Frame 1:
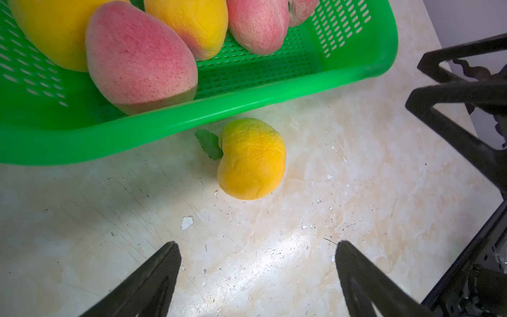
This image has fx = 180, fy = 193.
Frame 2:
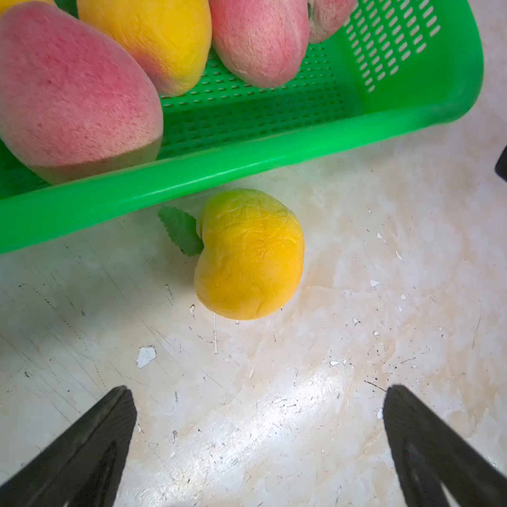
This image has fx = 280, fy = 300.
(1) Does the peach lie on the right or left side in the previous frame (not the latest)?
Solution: Left
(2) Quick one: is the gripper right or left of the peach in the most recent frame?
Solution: Right
